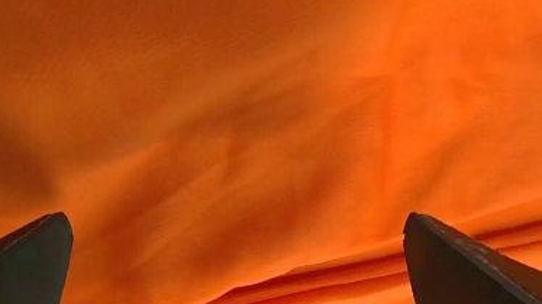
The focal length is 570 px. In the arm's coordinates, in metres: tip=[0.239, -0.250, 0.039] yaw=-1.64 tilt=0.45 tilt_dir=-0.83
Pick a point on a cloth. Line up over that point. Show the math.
Cloth: at (242, 90)
Going straight down, the gripper lands at: (202, 187)
Offset right in the image ≈ 0.012 m
Offset up in the image ≈ 0.030 m
Image right, in the arm's axes = (cos(yaw), sin(yaw)) = (cos(-1.64), sin(-1.64)) = (-0.069, -0.998)
Image up, in the arm's axes = (-sin(yaw), cos(yaw)) = (0.998, -0.069)
Move = offset right * image right + offset up * image up = 0.012 * (-0.069, -0.998) + 0.030 * (0.998, -0.069) = (0.029, -0.014) m
Goal = tip + move = (0.239, -0.250) + (0.029, -0.014) = (0.268, -0.264) m
Distance to move = sqrt(0.029^2 + (-0.014)^2) = 0.032 m
Lined up already (within 0.02 m)? 0.032 >= 0.02, so no
